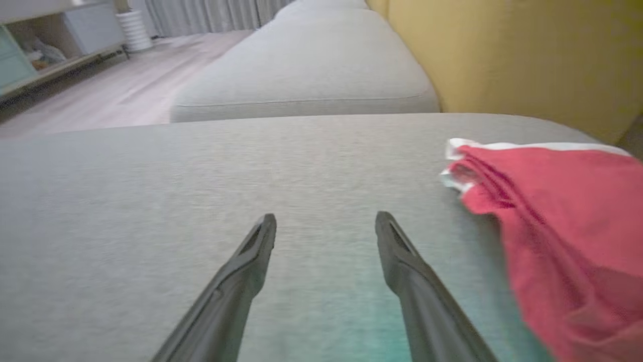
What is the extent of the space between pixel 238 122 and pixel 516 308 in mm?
317

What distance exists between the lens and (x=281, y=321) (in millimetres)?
128

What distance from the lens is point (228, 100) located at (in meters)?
0.479

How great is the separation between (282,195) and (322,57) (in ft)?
1.553

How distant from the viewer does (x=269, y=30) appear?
0.838 meters

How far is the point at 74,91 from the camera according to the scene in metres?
1.768

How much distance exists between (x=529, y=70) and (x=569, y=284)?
0.400 metres

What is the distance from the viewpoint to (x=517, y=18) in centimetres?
32.4

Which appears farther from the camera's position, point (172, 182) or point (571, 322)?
point (172, 182)

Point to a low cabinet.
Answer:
(45,50)

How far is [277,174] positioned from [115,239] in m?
0.126

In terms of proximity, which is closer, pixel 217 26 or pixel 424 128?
pixel 424 128

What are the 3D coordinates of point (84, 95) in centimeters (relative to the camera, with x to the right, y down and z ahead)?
(-166.3, -73.9, 166.3)

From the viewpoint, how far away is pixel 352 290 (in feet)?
0.454

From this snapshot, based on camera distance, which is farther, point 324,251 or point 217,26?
point 217,26

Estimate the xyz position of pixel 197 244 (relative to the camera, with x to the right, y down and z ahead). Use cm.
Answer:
(-8.2, 2.8, 16.3)

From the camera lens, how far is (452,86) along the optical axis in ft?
1.518

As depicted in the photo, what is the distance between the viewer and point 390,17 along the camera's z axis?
43.36 inches
